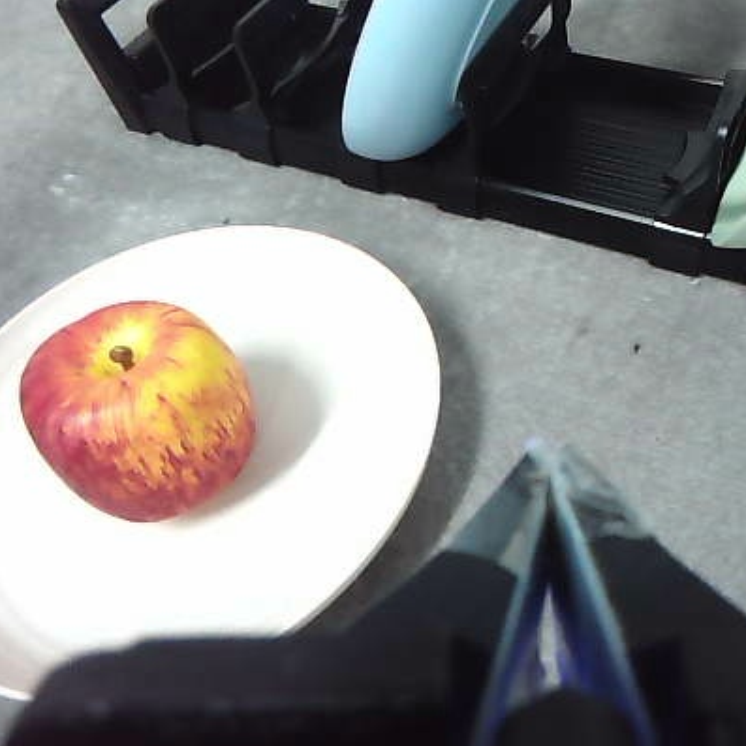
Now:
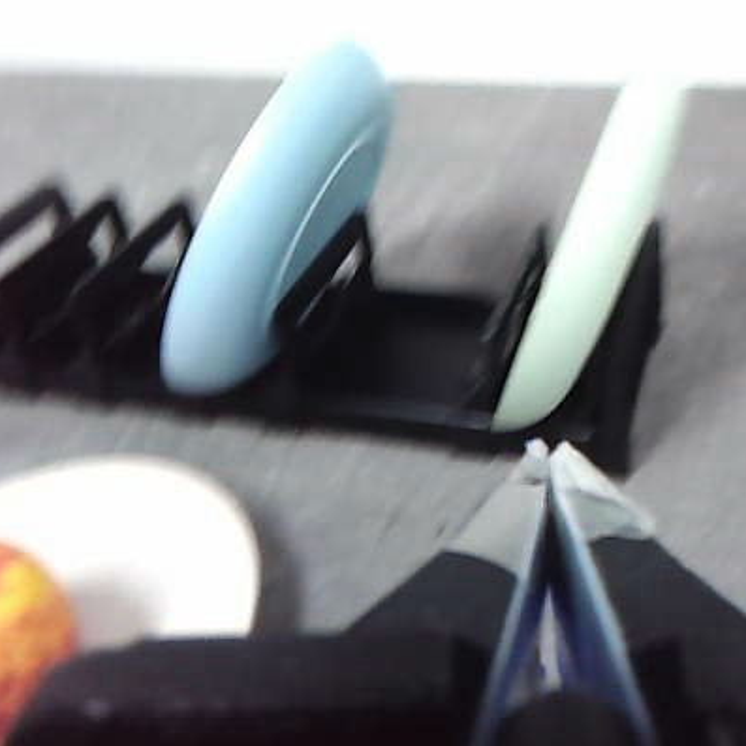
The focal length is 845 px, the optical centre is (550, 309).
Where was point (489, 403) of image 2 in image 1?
[707, 211]
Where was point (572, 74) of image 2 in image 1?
out of view
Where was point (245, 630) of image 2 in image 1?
[427, 432]
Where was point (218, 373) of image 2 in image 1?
[401, 137]
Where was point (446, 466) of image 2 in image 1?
[644, 275]
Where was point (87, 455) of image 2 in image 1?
[255, 211]
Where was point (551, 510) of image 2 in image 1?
on the gripper
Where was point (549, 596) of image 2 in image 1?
on the gripper
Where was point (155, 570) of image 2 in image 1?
[329, 348]
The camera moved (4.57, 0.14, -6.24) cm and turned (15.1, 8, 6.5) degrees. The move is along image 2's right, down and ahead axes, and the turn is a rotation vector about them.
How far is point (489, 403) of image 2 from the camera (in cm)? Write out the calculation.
In image 1: (707, 211)
Lens distortion: small
With the camera's turn undone = (707, 211) rotated by (-15.1, -8, -6.5) degrees = (588, 424)
Parallax in x = 588 - 489 = 99 px
Pixels from centre = 588 - 550 = 38 px
Depth = (focal length * move right - pixels from centre * move ahead) / parallax = (845 * 4.57 - 38 * (-6.24)) / 99 = (3861.65 - (-237.12)) / 99 = 4098.77 / 99 = 41.4 cm
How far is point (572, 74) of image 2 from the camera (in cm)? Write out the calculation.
In image 1: out of view, so can't triangulate
Depth: about 80.9 cm
